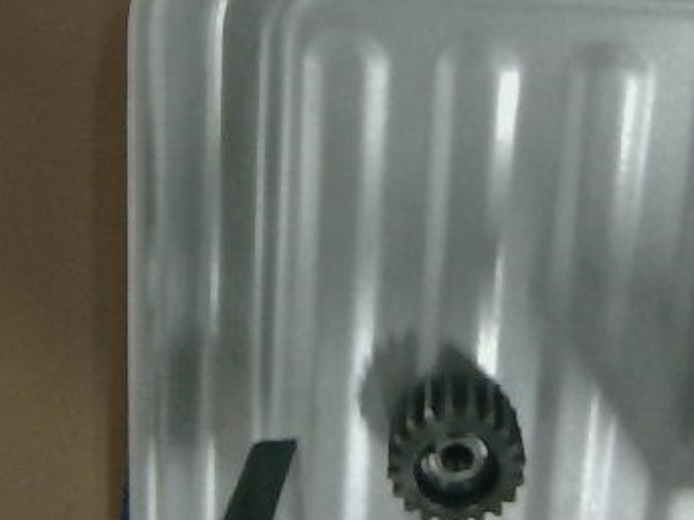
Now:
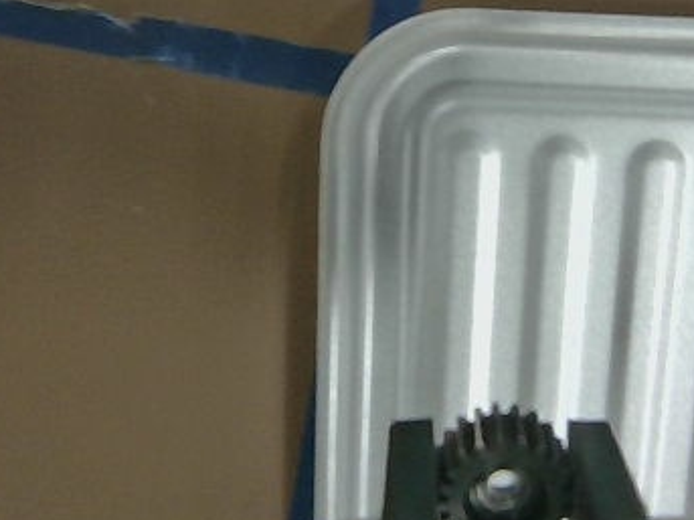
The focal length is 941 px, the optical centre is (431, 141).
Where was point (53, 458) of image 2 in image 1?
out of view
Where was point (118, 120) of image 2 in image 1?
out of view
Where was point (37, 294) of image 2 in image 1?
out of view
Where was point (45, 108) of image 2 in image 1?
out of view
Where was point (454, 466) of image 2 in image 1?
on the gripper
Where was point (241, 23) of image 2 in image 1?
out of view
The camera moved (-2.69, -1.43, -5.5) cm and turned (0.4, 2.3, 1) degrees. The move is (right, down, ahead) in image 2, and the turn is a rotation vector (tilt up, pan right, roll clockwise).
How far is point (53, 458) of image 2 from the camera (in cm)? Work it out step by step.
Match in image 1: out of view, so can't triangulate
Depth ≈ 21.5 cm
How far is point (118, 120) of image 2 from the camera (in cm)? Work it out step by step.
Match in image 1: out of view, so can't triangulate
Depth ≈ 20.0 cm
